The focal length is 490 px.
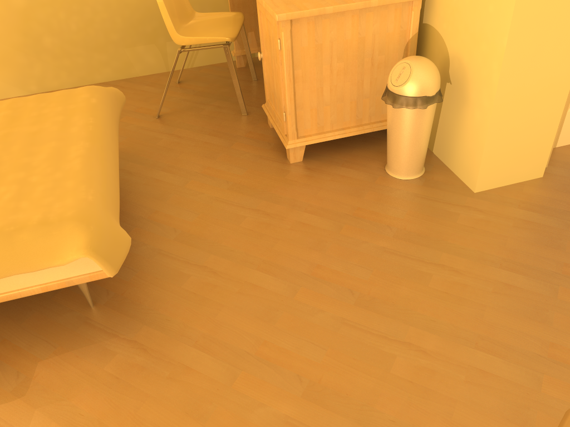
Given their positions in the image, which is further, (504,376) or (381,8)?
(381,8)

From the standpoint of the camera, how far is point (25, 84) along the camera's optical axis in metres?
3.27

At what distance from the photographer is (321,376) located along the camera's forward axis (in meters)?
1.48

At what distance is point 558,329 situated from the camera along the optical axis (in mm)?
1559

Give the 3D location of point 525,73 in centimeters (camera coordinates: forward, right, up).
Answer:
(184, 90, 52)

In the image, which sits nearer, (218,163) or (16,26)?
(218,163)

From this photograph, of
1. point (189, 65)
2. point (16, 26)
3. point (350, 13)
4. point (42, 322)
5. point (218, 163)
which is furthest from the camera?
point (189, 65)

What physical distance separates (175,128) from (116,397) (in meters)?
1.69

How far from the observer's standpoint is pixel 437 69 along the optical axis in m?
2.00

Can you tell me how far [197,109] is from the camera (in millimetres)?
2968

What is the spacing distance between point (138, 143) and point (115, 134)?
2.00ft

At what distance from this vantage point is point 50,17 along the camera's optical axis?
3083mm

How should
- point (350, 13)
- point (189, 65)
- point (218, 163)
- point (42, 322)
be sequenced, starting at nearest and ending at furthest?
1. point (42, 322)
2. point (350, 13)
3. point (218, 163)
4. point (189, 65)

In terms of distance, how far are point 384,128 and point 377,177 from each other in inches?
11.6

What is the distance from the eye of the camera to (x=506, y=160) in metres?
2.09

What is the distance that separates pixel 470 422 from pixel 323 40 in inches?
61.7

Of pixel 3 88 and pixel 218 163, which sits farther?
pixel 3 88

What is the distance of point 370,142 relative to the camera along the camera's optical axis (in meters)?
2.54

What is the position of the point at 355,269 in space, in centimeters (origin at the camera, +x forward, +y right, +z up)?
(182, 26, -21)

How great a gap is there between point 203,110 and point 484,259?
1.85 m

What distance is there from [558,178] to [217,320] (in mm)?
1620

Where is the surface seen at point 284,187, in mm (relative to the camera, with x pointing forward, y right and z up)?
(2270, -1, 119)

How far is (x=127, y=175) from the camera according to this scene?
2438mm
